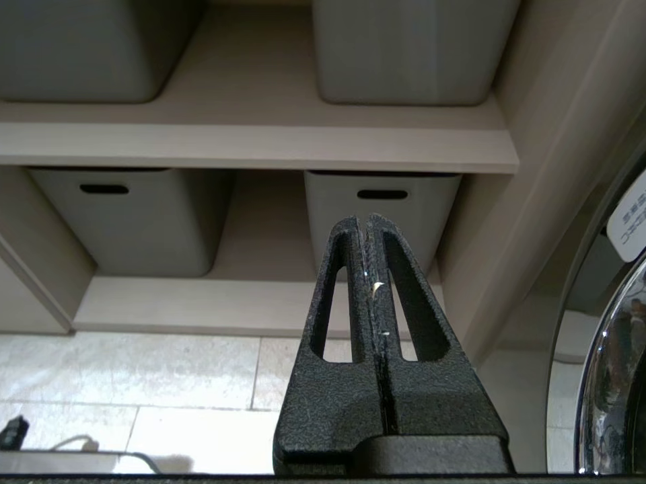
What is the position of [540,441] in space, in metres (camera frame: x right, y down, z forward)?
(0.231, 0.213, 0.462)

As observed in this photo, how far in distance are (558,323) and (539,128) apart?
21.2cm

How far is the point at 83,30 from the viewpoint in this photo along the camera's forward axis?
0.520 m

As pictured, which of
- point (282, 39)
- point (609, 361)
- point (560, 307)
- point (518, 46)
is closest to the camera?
point (609, 361)

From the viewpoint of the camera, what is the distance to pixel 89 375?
0.822 meters

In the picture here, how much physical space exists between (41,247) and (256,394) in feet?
1.480

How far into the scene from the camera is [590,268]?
379 mm

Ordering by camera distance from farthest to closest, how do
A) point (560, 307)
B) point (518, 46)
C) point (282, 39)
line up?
point (282, 39) > point (518, 46) > point (560, 307)

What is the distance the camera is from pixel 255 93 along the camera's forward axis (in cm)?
63.0

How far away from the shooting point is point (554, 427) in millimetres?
424

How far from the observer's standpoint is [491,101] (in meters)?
0.601

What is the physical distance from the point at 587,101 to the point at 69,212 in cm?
77.8

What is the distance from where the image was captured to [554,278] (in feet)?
1.481

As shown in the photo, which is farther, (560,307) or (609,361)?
(560,307)

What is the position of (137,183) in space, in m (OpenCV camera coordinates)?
(-0.297, -0.095, 0.702)

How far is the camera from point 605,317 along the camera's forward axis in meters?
0.348

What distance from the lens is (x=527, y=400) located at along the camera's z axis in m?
0.501

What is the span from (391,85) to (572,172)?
0.805 feet

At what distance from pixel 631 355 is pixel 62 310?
2.864 feet

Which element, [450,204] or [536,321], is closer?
[536,321]

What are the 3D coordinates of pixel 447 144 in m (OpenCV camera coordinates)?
(0.156, -0.124, 0.553)

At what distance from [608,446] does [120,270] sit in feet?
2.815
